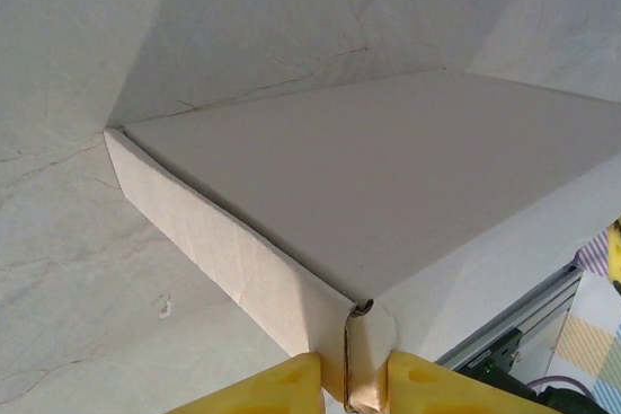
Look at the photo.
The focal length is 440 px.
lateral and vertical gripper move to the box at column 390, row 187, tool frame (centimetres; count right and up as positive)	1, 3
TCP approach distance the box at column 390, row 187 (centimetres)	4
